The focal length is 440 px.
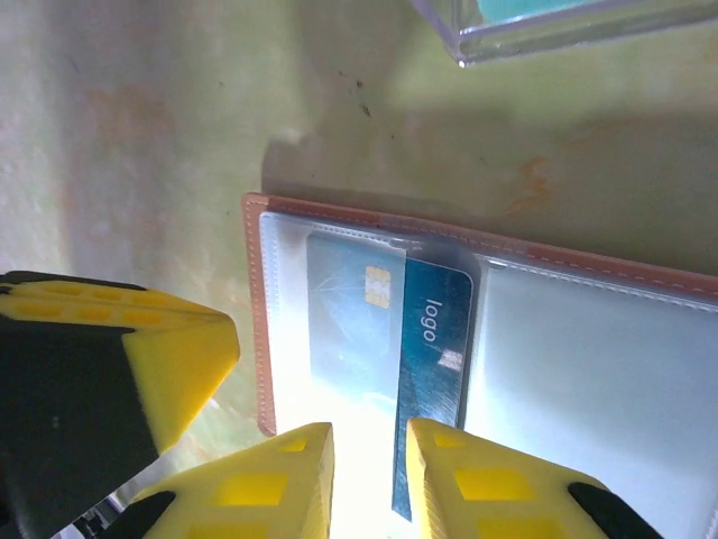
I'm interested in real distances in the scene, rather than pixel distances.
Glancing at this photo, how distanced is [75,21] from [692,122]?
258mm

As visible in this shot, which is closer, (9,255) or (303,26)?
(303,26)

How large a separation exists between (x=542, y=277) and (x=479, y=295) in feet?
0.051

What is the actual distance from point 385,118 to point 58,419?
111mm

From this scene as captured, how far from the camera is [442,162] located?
111mm

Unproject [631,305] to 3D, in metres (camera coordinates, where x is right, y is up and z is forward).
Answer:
(0.051, -0.007, 0.083)

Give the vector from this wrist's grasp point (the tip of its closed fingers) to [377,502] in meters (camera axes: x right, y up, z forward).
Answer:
(0.004, -0.044, 0.058)

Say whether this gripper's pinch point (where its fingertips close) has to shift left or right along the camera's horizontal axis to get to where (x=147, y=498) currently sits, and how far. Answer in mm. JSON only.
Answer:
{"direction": "left", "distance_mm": 33}

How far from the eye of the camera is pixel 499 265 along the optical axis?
9.9 cm

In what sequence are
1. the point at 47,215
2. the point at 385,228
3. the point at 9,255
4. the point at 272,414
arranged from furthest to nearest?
1. the point at 9,255
2. the point at 47,215
3. the point at 272,414
4. the point at 385,228

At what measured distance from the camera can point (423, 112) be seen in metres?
0.110

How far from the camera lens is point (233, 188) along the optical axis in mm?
168

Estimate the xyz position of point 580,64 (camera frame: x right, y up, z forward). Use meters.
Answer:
(0.044, 0.041, 0.087)

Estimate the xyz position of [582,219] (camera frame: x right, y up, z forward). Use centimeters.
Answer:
(4.8, 1.1, 9.4)

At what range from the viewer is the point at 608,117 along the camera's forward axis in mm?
86

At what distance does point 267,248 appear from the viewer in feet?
0.495

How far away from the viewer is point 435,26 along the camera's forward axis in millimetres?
103

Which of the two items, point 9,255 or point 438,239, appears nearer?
point 438,239

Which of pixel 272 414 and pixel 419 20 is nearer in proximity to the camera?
pixel 419 20

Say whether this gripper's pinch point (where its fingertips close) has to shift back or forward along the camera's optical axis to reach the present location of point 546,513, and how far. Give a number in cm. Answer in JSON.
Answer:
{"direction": "back", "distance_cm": 3.6}

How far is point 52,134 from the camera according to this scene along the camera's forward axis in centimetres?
26.8

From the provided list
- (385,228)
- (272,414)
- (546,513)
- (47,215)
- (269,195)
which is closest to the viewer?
(546,513)

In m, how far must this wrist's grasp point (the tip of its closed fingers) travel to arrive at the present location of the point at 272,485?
0.028

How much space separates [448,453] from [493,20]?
8.6 cm

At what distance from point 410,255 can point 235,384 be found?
13.3 cm

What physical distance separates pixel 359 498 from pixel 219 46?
168mm

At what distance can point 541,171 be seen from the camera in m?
0.097
